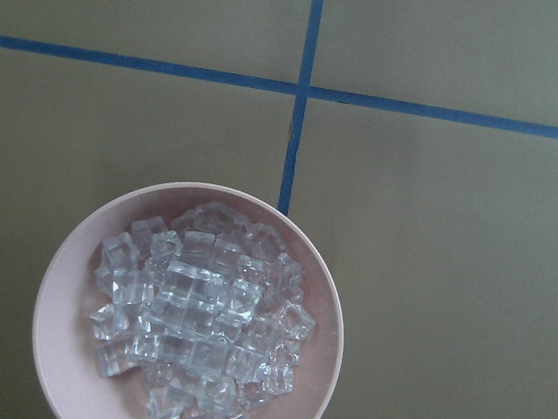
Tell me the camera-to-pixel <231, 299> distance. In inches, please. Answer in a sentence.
I'd say 11.8 inches.
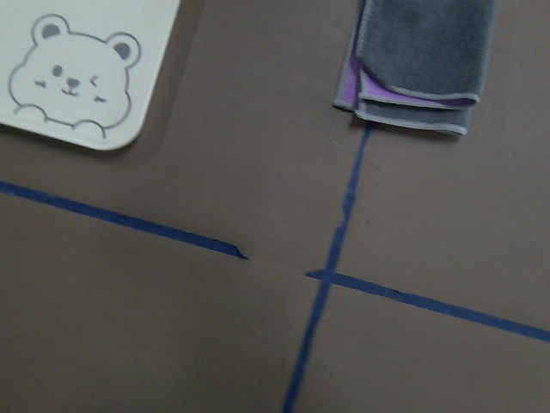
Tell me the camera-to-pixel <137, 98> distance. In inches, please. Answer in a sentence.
I'd say 14.1 inches.
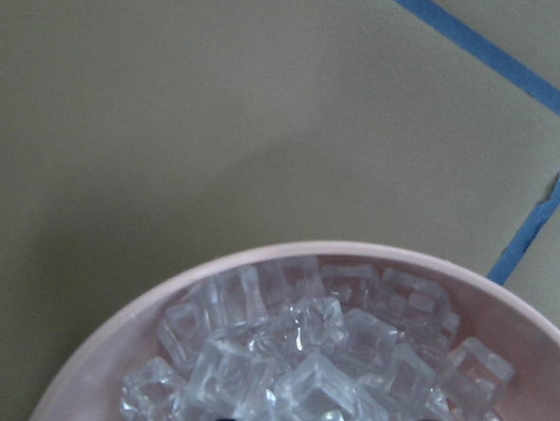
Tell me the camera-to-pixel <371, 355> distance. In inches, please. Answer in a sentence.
I'd say 6.8 inches.
